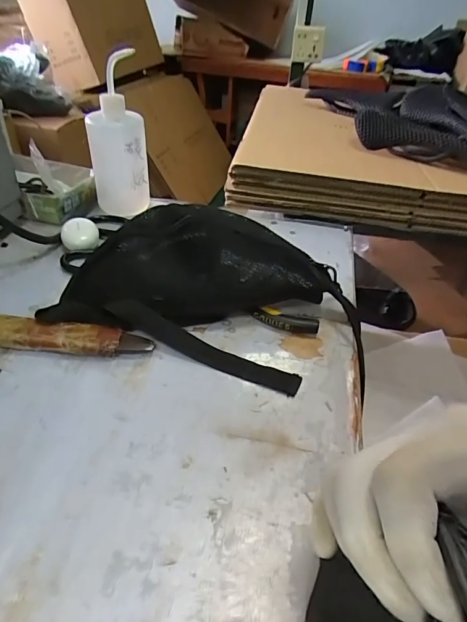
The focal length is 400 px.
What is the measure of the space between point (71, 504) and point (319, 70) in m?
2.236

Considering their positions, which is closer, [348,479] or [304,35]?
[348,479]

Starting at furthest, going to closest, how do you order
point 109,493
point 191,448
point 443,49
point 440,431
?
point 443,49 → point 191,448 → point 109,493 → point 440,431

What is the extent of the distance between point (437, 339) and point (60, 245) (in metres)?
0.719

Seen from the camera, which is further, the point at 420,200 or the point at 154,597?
the point at 420,200

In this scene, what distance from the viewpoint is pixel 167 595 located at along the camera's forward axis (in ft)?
0.791

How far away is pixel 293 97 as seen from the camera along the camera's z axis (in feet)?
3.304

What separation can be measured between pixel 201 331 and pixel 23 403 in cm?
17.5

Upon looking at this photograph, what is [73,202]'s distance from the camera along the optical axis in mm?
588

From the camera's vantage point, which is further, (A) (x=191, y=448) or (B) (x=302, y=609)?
(A) (x=191, y=448)

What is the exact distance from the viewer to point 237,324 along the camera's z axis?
43.7cm

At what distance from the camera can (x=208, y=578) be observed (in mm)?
249

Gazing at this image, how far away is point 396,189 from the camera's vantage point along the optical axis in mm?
591

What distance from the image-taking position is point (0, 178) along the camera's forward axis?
0.511 m

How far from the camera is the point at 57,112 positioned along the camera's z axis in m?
1.986

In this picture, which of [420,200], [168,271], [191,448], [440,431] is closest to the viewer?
[440,431]

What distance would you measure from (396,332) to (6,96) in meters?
2.020

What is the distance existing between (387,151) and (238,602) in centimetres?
68.3

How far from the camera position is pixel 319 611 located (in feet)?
0.734

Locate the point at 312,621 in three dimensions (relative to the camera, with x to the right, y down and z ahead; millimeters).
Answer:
(44, 173, 225)

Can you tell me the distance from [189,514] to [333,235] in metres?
0.452

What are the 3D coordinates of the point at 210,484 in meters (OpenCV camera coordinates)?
(-0.017, 0.127, 0.296)

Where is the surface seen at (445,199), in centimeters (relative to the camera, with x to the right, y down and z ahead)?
(30.8, -16.3, 58.7)
